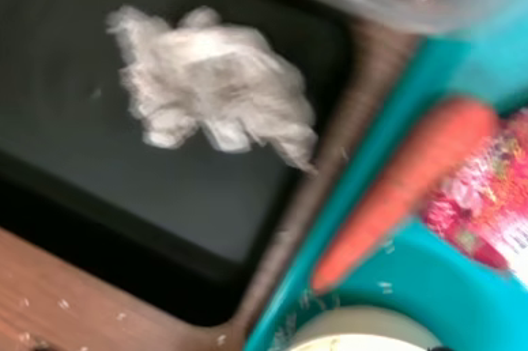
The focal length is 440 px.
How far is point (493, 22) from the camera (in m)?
0.194
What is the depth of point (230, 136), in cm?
24.4
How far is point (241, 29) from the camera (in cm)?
22.6
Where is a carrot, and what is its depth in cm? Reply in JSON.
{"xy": [449, 132], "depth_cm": 19.3}
